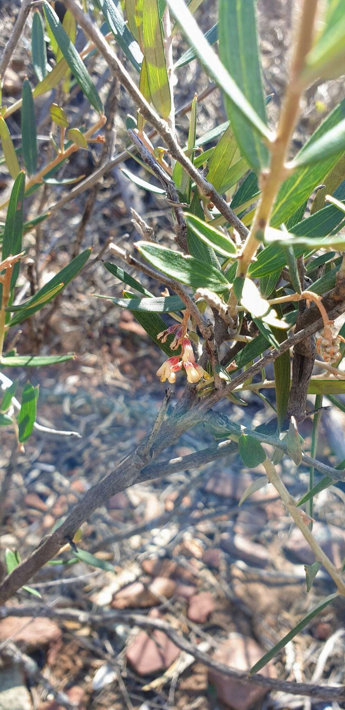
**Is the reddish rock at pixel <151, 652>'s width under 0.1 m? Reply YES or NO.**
YES

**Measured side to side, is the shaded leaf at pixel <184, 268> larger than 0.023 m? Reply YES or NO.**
NO

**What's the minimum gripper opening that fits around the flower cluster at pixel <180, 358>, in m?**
About 0.016 m

